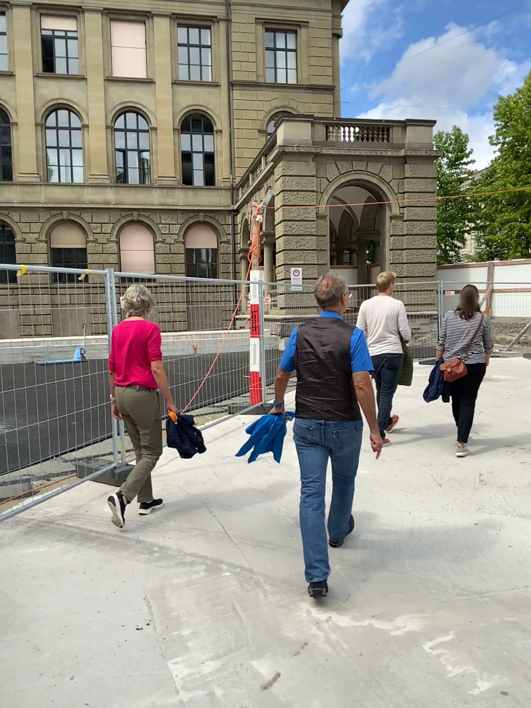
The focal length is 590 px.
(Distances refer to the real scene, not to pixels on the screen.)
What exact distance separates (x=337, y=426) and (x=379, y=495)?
1.72m

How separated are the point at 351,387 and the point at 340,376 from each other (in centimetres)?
9

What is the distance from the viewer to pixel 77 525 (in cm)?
439

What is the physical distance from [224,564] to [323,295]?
172cm

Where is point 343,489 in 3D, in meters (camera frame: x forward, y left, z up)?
(3.64, -0.47, -0.85)

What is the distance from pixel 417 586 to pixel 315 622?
0.65 meters

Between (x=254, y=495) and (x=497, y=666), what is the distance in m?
2.58

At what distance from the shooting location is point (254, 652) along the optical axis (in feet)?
8.66

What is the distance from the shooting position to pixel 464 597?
303 centimetres

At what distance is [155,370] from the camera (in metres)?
4.38

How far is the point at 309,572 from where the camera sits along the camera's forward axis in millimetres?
3062

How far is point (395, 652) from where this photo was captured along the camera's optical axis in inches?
102

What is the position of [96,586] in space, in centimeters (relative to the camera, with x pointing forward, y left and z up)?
(336, 97, -134)

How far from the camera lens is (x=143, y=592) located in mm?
3258

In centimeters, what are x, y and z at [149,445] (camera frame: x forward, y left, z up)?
(440, 88, -70)

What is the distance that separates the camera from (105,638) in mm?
2820

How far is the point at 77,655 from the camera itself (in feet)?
8.87
